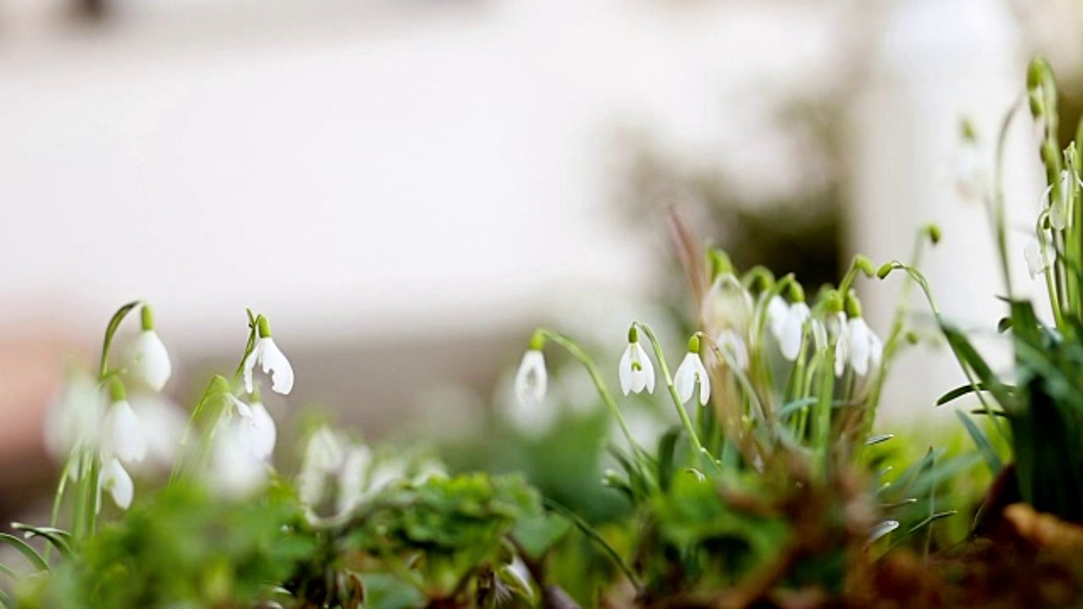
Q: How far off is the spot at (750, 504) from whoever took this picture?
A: About 50.1 centimetres
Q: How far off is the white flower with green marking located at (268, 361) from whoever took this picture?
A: About 62.1 centimetres
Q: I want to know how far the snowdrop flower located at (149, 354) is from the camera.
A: About 63.7 centimetres
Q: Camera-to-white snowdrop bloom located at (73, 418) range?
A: About 69.5 centimetres
